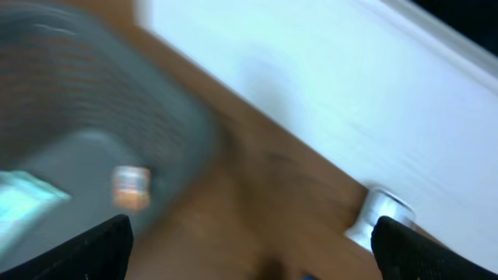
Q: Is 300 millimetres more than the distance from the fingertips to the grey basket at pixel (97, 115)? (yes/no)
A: No
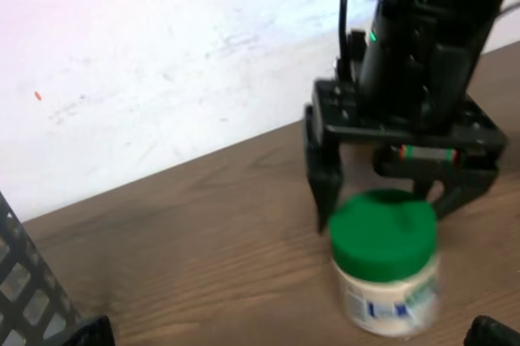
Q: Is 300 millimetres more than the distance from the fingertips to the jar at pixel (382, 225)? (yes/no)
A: Yes
